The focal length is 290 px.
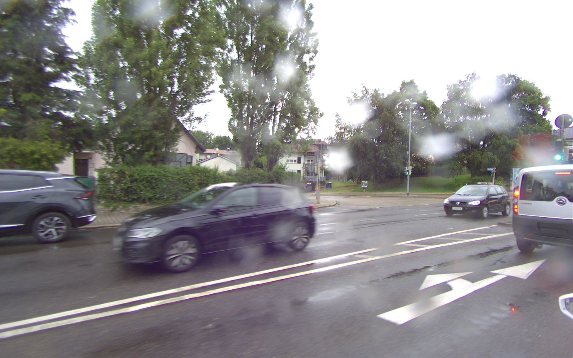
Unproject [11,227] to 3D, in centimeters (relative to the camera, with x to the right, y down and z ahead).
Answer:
(-613, 97, 649)

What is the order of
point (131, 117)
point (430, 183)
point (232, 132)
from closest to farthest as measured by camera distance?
point (131, 117), point (232, 132), point (430, 183)

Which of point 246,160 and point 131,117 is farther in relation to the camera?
point 246,160

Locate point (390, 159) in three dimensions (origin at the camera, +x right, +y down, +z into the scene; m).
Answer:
(15.35, -3.11, 44.43)

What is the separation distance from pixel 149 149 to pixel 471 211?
13.9 meters

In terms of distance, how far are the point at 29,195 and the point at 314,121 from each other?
54.4ft

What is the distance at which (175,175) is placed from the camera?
12375 mm

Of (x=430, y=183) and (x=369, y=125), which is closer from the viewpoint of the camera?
(x=369, y=125)

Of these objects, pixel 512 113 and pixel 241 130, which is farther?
pixel 512 113

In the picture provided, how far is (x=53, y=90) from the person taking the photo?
37.7ft

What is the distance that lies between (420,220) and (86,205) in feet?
34.7

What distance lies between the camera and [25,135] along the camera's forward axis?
10.2m

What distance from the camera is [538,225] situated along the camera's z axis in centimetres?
555

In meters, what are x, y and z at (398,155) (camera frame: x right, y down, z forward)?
(16.79, -3.71, 44.89)

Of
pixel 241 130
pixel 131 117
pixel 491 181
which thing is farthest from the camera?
pixel 491 181

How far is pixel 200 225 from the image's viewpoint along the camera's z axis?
199 inches

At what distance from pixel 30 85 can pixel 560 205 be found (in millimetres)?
15780

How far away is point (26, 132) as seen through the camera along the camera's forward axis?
10268 mm

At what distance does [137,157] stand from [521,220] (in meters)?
12.5

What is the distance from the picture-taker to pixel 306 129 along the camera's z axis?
68.8ft

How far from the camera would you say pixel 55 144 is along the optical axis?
9.62 metres

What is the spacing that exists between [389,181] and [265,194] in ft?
170

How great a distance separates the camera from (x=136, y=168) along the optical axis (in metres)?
11.4
